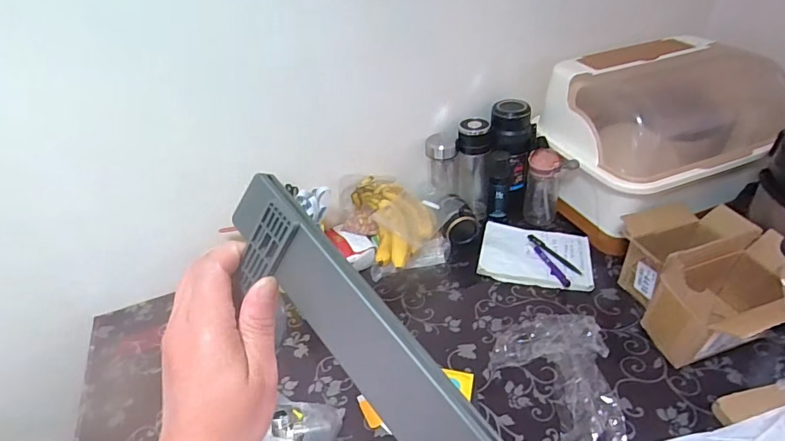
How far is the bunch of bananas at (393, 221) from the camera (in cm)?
90.5
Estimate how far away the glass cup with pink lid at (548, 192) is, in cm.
97.2
